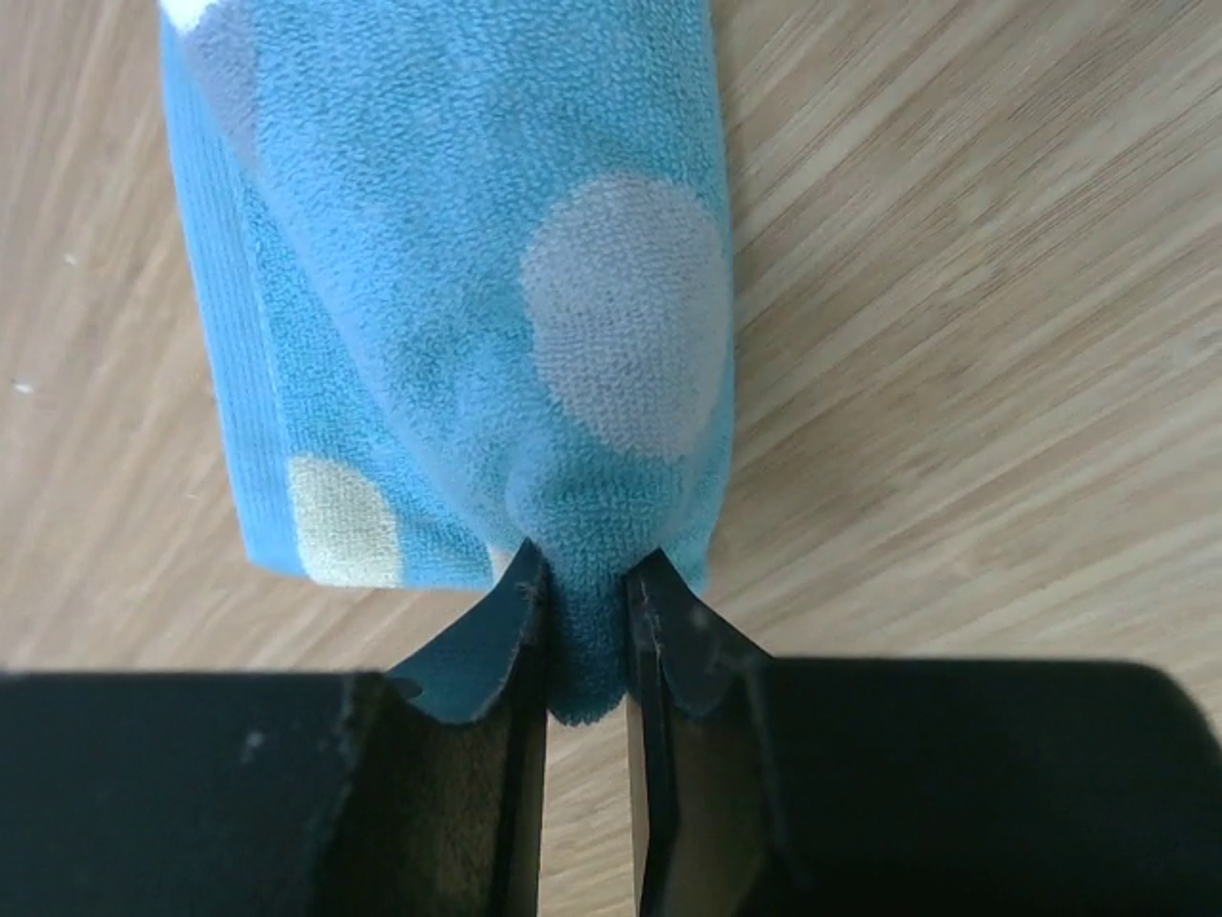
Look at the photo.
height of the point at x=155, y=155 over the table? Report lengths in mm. Its height is 0 mm.
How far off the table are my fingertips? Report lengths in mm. The drop is 25 mm.
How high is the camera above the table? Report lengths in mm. The camera is at 143 mm.
